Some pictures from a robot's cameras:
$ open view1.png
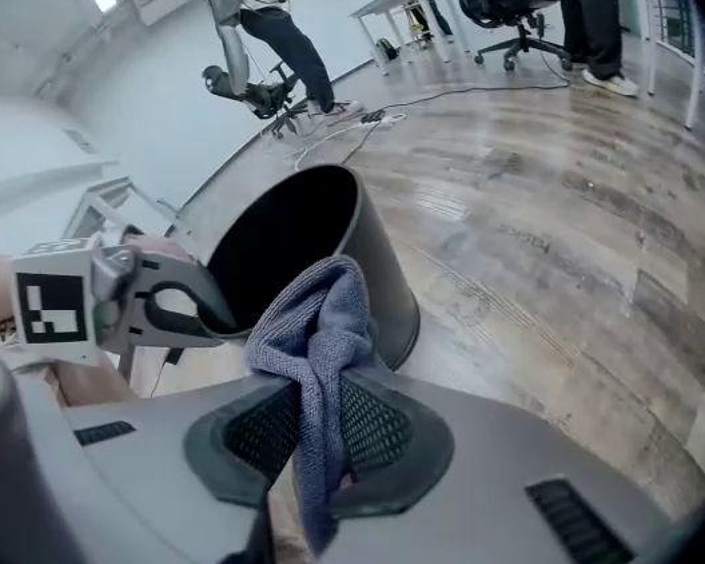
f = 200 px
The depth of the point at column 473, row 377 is 26.3 cm.
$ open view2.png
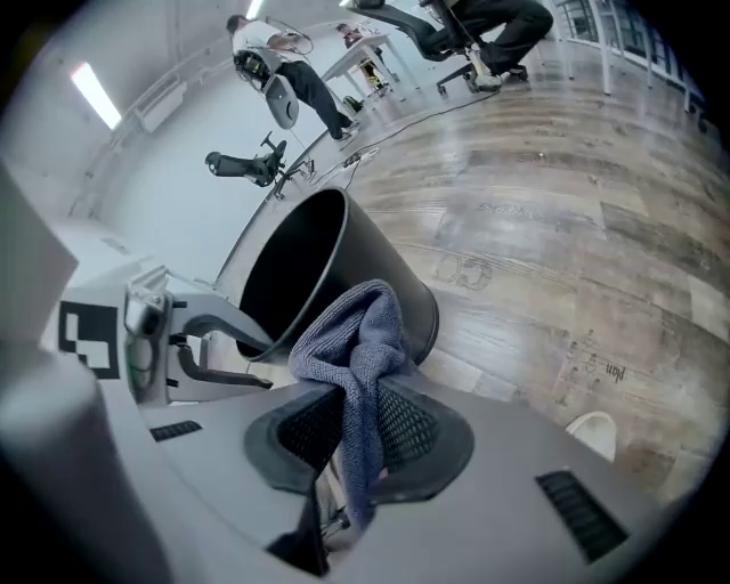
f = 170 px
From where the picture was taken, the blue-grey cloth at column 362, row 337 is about 10.4 cm away.
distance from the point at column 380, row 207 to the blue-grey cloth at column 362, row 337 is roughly 55.5 cm
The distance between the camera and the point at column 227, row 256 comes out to 283.6 cm.
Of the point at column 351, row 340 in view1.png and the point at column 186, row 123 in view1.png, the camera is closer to the point at column 351, row 340 in view1.png.
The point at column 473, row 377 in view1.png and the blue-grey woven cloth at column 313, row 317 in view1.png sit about 27.6 cm from each other.
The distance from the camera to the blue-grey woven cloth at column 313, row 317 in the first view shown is 10.8 cm.
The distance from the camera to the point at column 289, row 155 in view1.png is 117.8 cm.
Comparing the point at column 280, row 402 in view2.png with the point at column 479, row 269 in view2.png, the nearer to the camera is the point at column 280, row 402 in view2.png.
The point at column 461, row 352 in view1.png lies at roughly 28.7 cm from the camera.
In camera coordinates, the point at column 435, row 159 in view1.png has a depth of 52.7 cm.
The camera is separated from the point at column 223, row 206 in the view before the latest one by 128.8 cm.
